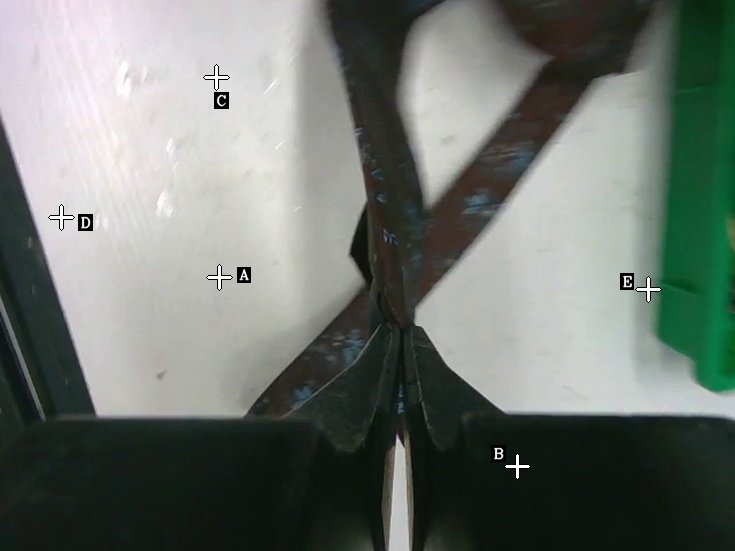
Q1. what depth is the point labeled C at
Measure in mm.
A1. 263

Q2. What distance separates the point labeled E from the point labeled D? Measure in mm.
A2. 365

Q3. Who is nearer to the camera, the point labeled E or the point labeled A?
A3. point labeled A

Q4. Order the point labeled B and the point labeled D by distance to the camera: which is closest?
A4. point labeled B

